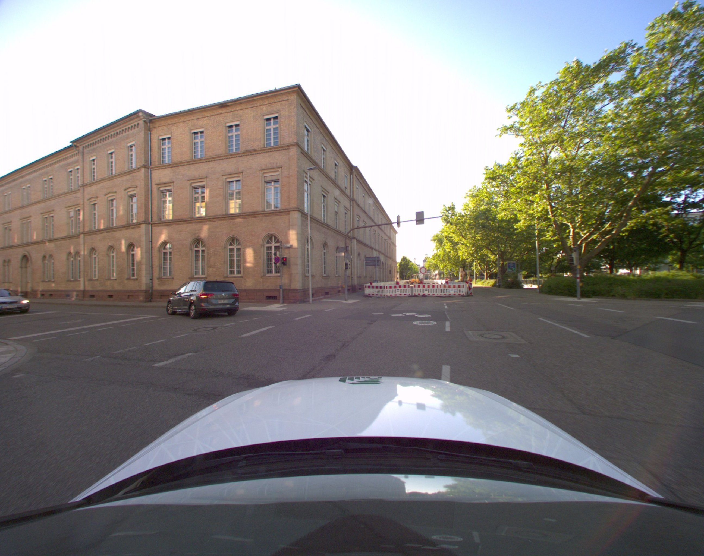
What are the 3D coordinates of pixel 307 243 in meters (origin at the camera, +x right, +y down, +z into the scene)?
(-3.54, -2.31, 18.92)

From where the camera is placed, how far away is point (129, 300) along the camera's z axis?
20.2 metres

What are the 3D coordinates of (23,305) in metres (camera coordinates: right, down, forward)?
(-17.91, 1.51, 14.15)

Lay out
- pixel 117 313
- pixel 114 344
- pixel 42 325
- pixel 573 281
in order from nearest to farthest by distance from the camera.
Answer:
1. pixel 114 344
2. pixel 42 325
3. pixel 117 313
4. pixel 573 281

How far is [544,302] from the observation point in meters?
16.0

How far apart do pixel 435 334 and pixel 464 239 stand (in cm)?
3839

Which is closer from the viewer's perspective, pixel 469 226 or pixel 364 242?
pixel 364 242

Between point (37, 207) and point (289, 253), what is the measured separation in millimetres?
31954

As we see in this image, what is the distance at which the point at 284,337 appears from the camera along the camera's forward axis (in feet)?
22.9

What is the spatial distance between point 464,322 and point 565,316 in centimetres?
405

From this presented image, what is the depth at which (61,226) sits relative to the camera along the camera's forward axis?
84.3ft

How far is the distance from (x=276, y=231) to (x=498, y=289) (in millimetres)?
27440

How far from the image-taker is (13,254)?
3056 centimetres

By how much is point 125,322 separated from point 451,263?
240ft

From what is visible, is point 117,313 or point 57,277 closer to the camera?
point 117,313

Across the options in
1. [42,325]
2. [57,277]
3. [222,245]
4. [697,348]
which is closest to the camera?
[697,348]

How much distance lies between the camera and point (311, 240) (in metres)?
19.0

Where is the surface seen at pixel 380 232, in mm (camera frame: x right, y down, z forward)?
(3956, -7314, 44688)

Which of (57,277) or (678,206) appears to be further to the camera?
(57,277)

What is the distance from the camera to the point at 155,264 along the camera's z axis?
19794 mm

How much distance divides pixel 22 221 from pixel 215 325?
3944cm

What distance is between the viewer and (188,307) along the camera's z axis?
35.9 ft

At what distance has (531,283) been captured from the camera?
146ft
